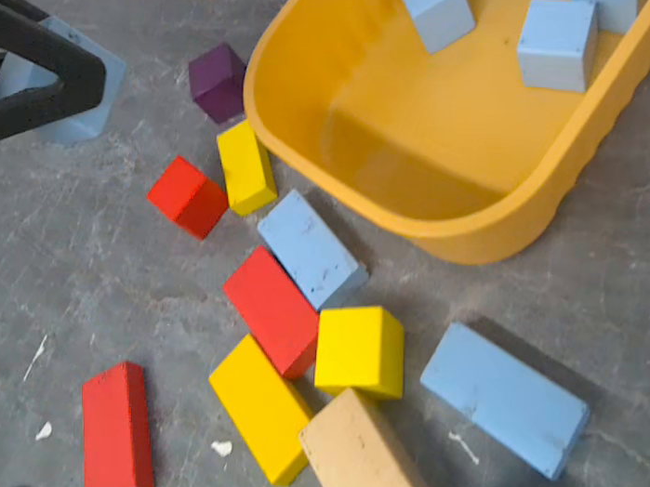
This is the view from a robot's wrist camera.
A string stretched from the purple cube near (215, 71) to the yellow brick near (265, 407) would measure 187 millimetres.
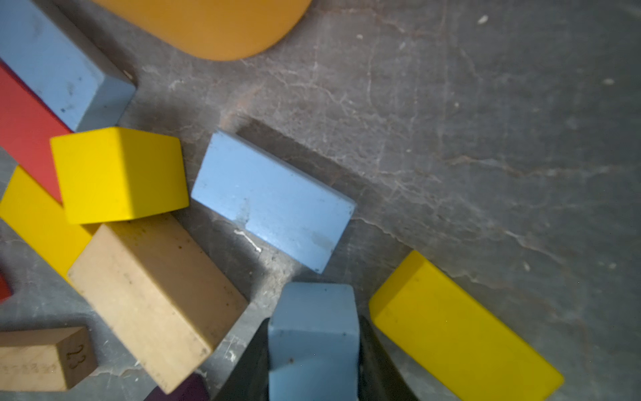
A string stretched from the shorter block near (312, 330) to the blue cube near (248, 185) would measure 52 millimetres.
